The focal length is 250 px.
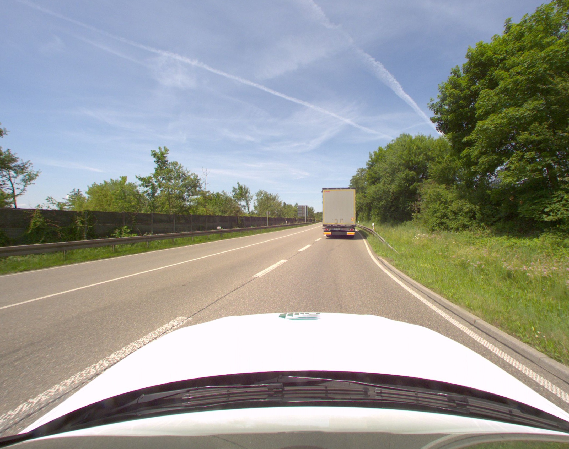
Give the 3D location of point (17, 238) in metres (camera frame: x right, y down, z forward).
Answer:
(-9.76, 0.49, 9.81)

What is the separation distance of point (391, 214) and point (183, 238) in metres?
30.4

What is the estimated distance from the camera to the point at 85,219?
12131 mm

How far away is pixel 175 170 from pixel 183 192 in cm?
306

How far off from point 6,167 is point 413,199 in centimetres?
3183

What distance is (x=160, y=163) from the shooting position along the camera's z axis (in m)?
26.4

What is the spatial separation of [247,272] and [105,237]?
960cm

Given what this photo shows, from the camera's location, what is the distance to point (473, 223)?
17011 millimetres

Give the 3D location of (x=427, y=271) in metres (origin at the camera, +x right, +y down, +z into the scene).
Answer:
(3.80, 1.23, 6.61)

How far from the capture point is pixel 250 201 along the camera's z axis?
155 ft

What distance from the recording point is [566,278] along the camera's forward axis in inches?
191

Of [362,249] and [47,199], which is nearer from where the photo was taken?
[362,249]

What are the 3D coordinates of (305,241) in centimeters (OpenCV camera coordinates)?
(155, 117, 1828)

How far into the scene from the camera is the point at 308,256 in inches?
424

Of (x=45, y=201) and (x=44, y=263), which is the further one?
(x=45, y=201)

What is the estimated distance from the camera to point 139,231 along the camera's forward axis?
50.1ft

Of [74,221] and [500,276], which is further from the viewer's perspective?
[74,221]

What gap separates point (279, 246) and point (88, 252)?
8813 mm

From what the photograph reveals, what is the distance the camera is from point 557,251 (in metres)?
8.49

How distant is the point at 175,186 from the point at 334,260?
18.3 meters

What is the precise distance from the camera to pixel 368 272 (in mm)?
7516

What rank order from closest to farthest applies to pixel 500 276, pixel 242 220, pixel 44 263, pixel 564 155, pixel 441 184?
pixel 500 276 < pixel 44 263 < pixel 564 155 < pixel 441 184 < pixel 242 220

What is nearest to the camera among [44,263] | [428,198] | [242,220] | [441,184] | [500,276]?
[500,276]
